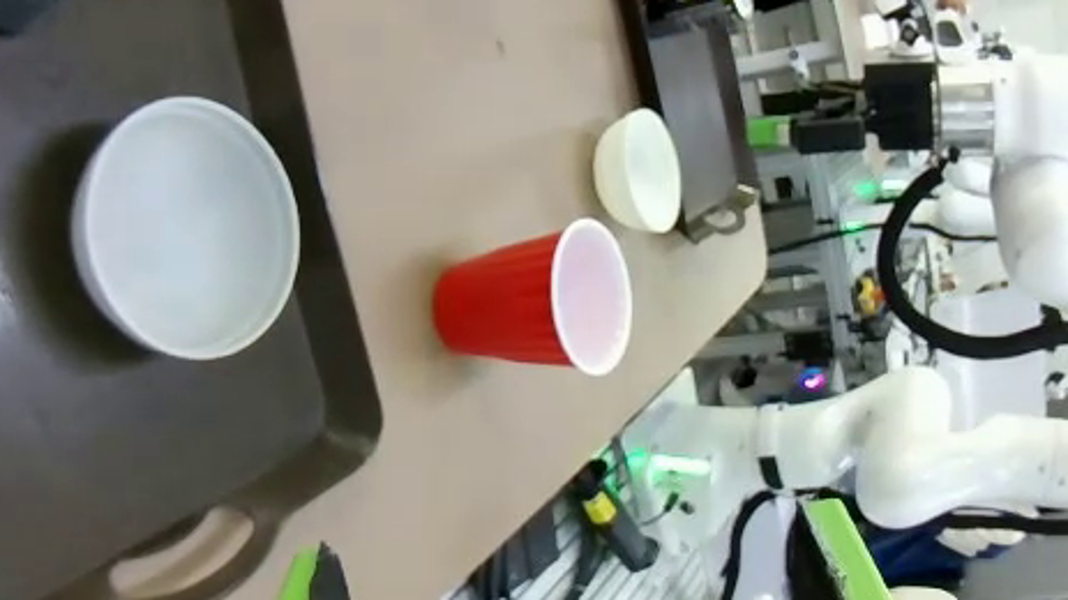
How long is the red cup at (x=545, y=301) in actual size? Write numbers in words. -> Thirteen centimetres.
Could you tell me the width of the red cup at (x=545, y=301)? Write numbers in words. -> Eight centimetres.
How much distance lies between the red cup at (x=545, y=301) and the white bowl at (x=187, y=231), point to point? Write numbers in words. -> Twenty-one centimetres.
